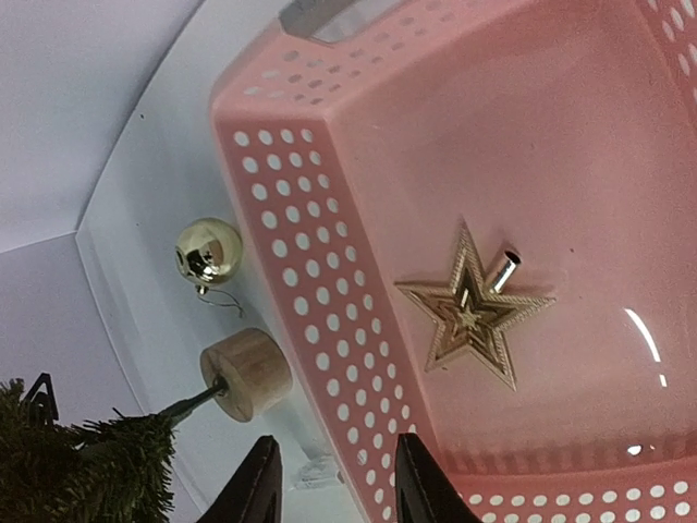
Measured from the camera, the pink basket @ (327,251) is 20 centimetres away.
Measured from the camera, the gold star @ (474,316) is 20 centimetres away.
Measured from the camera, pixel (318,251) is 20 centimetres away.
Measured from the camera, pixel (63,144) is 39 centimetres away.
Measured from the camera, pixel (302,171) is 20 centimetres away.
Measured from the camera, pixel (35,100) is 29 centimetres away.
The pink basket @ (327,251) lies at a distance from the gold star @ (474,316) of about 9 centimetres.
